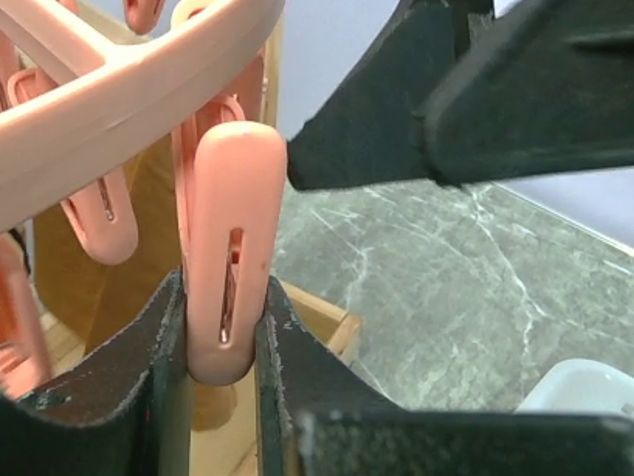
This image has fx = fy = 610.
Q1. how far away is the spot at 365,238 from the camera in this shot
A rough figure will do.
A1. around 73 centimeters

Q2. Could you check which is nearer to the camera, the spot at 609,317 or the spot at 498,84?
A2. the spot at 498,84

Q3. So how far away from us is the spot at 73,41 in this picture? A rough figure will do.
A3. around 9 centimeters

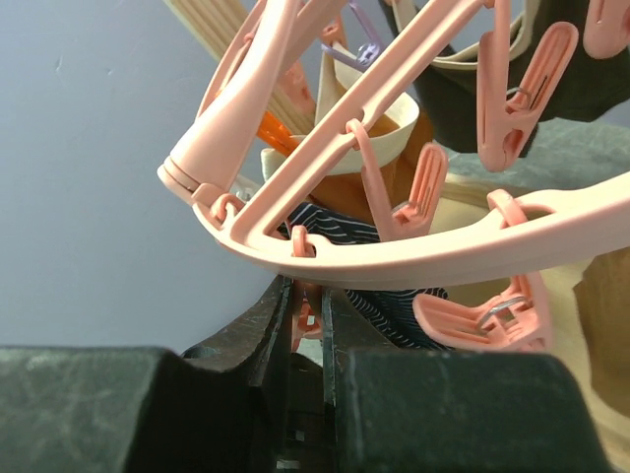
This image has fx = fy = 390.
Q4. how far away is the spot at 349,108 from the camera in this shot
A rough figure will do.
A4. around 13 centimeters

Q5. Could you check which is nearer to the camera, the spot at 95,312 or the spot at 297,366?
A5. the spot at 297,366

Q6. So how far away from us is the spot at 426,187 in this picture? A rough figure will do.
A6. around 17 centimeters

